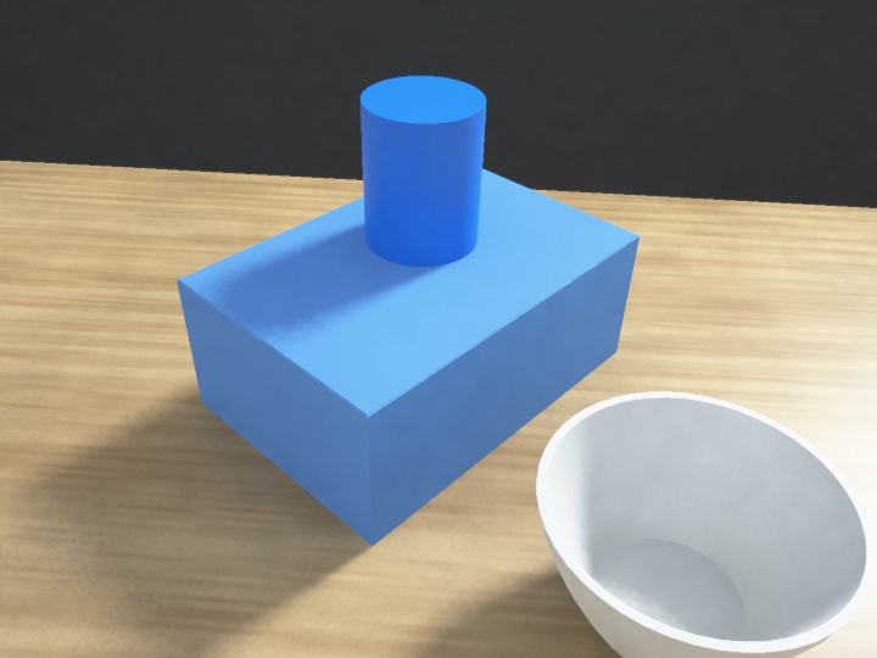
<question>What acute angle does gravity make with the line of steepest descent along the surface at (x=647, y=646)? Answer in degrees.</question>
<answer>about 19 deg</answer>
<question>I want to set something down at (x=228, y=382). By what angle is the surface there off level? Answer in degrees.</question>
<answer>about 90 deg</answer>
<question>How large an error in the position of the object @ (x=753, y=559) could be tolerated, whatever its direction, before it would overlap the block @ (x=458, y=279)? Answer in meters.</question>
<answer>about 0.034m</answer>
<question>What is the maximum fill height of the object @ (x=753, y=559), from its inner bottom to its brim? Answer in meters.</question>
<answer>about 0.042m</answer>
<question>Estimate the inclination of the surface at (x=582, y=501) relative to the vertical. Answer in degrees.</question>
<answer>about 24 deg</answer>
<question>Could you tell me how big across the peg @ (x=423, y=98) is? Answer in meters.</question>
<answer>about 0.040m</answer>
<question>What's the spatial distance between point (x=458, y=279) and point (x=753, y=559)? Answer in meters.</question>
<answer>about 0.122m</answer>
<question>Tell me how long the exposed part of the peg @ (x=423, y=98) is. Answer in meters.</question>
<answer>about 0.050m</answer>
